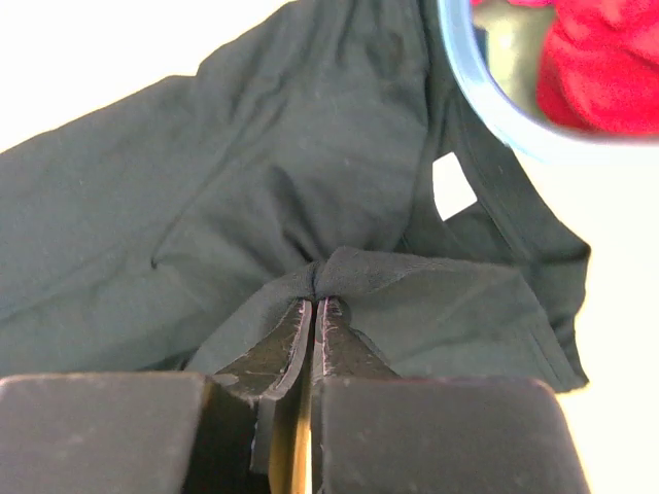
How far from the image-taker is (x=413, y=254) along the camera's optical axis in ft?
0.827

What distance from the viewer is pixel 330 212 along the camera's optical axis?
0.824 feet

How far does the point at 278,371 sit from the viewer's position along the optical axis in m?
0.078

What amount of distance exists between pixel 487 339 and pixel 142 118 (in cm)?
25.5

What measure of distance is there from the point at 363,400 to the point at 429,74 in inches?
9.08

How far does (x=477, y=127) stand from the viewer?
0.238 metres

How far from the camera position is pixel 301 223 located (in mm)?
251

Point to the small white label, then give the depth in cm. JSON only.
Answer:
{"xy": [453, 185], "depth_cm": 24.6}

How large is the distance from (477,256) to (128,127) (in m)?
0.231

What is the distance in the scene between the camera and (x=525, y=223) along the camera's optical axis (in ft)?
0.798

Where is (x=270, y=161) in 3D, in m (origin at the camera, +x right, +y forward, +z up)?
(-0.038, 0.251, 0.055)

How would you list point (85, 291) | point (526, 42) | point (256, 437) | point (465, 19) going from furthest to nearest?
1. point (85, 291)
2. point (526, 42)
3. point (465, 19)
4. point (256, 437)

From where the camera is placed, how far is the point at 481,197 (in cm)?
24.6

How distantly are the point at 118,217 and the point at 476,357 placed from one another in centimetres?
24.7

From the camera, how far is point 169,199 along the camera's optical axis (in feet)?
0.850

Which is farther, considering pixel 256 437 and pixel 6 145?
pixel 6 145

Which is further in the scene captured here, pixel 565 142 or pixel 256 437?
pixel 565 142

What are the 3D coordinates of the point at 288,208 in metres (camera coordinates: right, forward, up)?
(-0.026, 0.252, 0.026)
